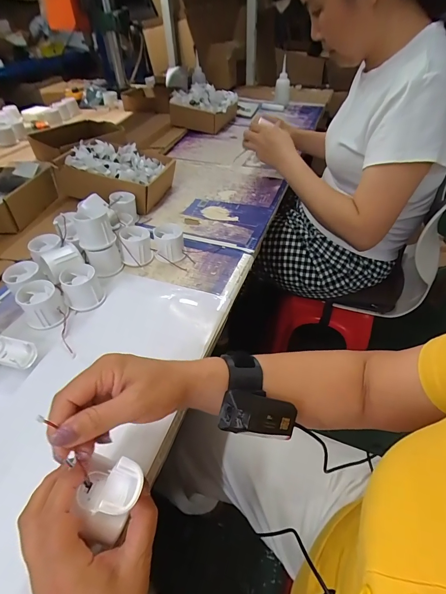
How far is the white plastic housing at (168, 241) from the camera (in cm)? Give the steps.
Edge pixels: (172, 223), (172, 263)
True size ≈ 7.2 cm
Size in the image = 263 - 223 = 40 px
Focal length ≈ 310 px
Depth = focal length × true size / size in the image = 310 × 7.2 / 40 = 55.8 cm
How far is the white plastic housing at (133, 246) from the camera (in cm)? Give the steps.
Edge pixels: (135, 225), (135, 266)
True size ≈ 7.3 cm
Size in the image = 266 - 225 = 41 px
Depth = focal length × true size / size in the image = 310 × 7.3 / 41 = 55.2 cm
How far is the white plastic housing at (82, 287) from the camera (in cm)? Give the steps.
Edge pixels: (72, 267), (92, 309)
True size ≈ 7.3 cm
Size in the image = √((92 - 72)² + (309 - 267)²) = 47 px
Depth = focal length × true size / size in the image = 310 × 7.3 / 47 = 48.1 cm
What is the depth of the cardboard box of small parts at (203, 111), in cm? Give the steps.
Edge pixels: (169, 108), (237, 108)
True size ≈ 23.7 cm
Size in the image = 237 - 169 = 68 px
Depth = focal length × true size / size in the image = 310 × 23.7 / 68 = 108.0 cm
